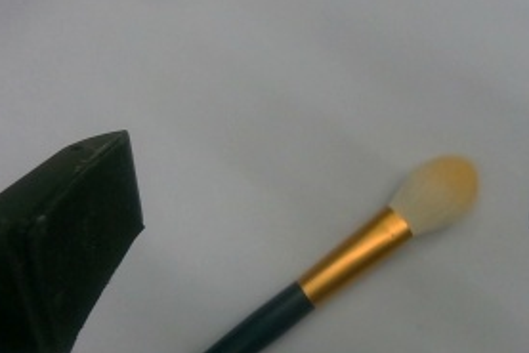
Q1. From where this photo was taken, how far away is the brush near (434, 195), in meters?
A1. I'd say 0.157 meters.

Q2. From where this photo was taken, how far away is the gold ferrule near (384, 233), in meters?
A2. I'd say 0.158 meters.

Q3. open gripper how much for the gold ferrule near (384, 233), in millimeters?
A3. Around 13 millimeters across.

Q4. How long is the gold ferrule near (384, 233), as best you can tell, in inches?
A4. I make the gold ferrule near (384, 233) about 1.8 inches.

